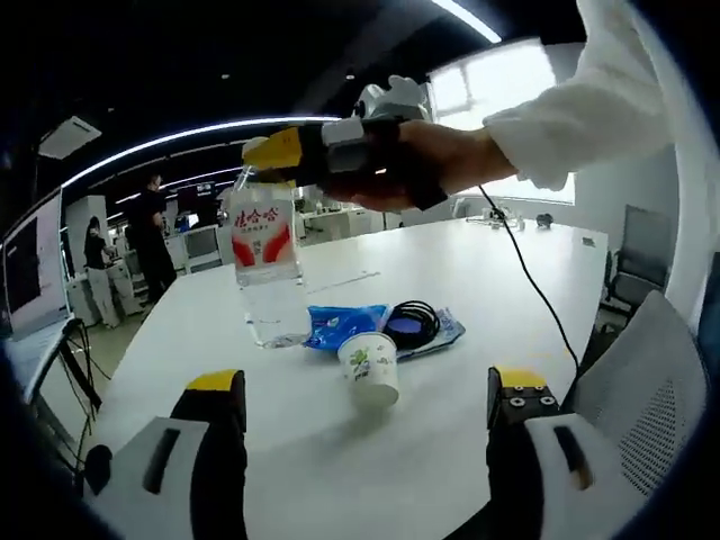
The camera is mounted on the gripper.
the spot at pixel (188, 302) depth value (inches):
23
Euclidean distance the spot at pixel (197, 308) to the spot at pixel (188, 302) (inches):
4
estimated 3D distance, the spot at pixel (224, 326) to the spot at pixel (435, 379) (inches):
17
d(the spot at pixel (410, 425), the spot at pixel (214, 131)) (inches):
213
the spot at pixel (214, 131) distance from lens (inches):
137
